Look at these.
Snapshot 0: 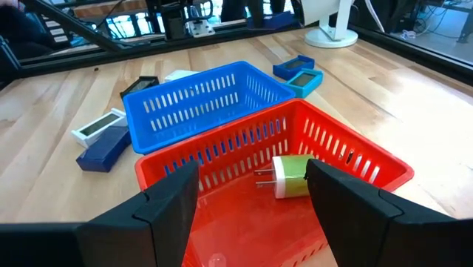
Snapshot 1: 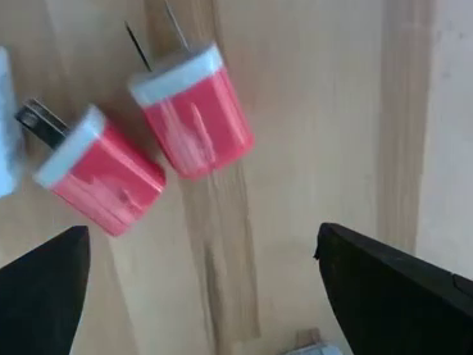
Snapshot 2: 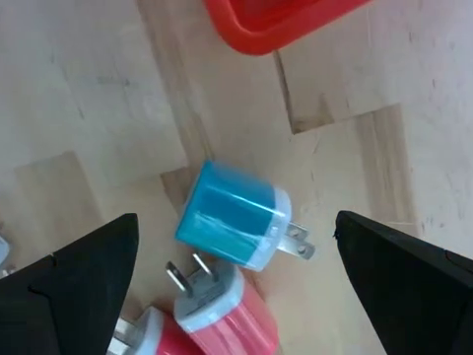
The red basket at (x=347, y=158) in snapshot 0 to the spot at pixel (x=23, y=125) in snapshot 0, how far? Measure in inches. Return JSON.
{"answer_in": 18}
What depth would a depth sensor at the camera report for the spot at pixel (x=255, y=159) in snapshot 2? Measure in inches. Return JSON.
{"answer_in": 5}
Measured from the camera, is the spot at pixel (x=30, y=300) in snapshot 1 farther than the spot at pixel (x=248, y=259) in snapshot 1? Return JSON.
{"answer": false}
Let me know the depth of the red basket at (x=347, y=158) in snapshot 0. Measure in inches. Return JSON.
{"answer_in": 7}
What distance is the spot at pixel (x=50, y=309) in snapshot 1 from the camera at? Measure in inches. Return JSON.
{"answer_in": 3}
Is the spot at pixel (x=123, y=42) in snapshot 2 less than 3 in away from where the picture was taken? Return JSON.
{"answer": false}
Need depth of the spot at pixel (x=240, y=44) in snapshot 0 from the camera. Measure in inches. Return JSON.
{"answer_in": 22}
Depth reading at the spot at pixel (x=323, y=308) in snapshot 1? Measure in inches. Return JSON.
{"answer_in": 8}
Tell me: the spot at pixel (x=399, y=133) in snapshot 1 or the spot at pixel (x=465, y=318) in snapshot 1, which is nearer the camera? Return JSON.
{"answer": "spot at pixel (x=465, y=318) in snapshot 1"}
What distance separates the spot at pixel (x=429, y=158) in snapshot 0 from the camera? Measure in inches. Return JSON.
{"answer_in": 9}
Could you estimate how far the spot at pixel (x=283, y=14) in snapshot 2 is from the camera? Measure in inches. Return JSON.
{"answer_in": 3}
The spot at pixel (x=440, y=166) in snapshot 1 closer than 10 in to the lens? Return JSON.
{"answer": true}
